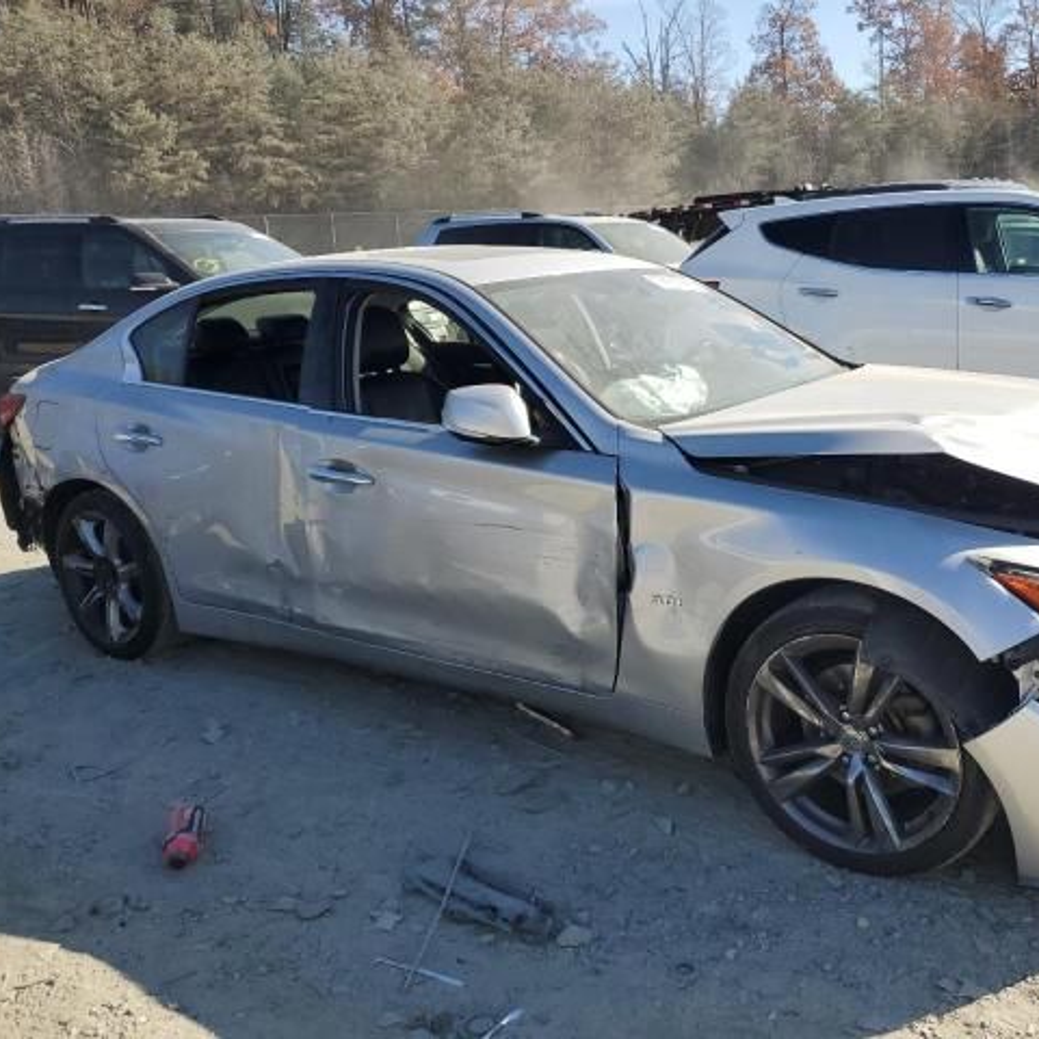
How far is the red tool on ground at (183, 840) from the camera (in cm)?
343.3
